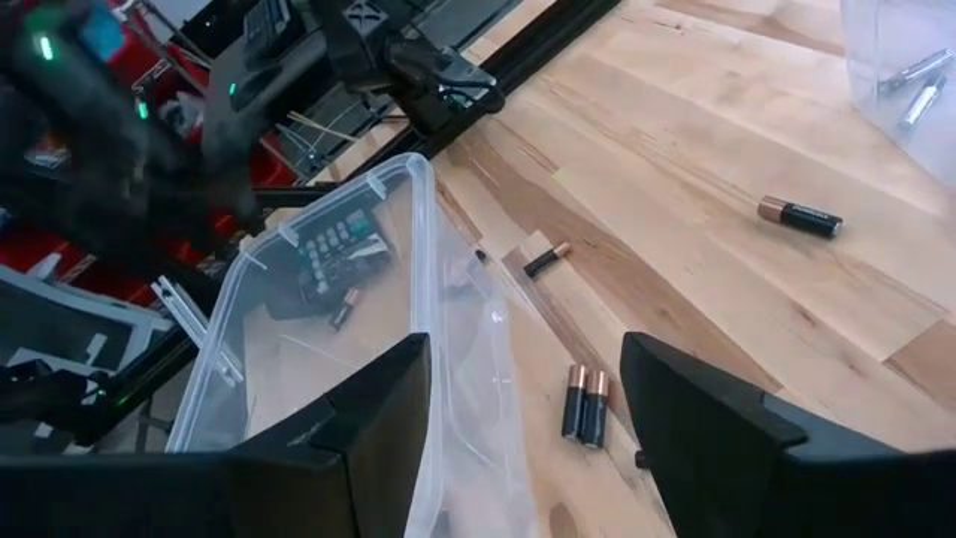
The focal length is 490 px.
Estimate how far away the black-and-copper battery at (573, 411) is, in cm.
33.6
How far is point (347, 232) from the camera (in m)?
0.390
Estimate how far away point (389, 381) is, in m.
0.077
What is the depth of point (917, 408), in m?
0.236
